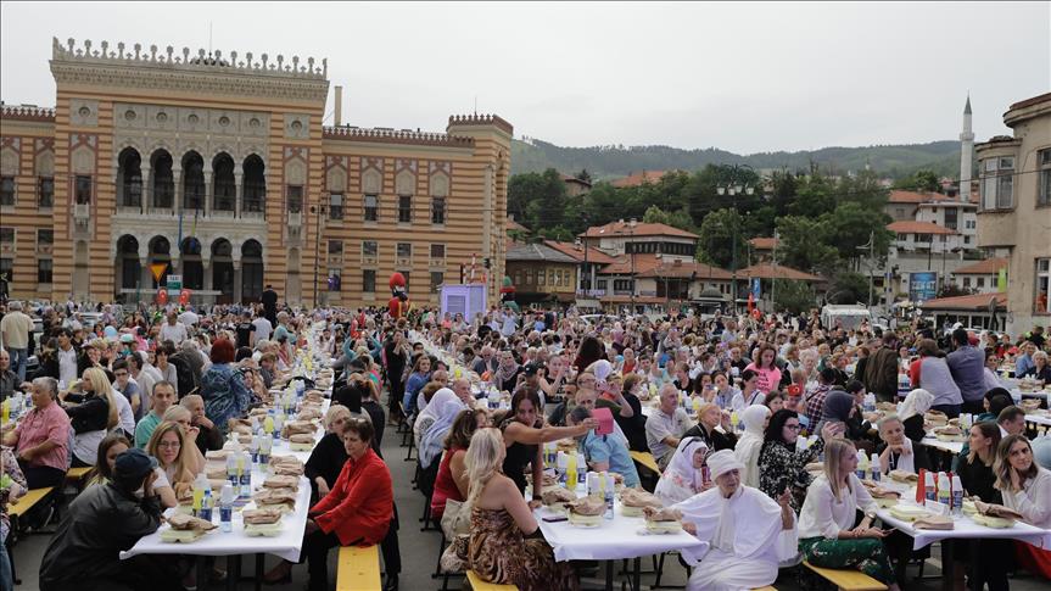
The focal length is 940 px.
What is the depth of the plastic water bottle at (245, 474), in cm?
785.2
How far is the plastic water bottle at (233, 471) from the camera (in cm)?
794.1
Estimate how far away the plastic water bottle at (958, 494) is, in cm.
790.2
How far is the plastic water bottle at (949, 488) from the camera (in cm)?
788.7
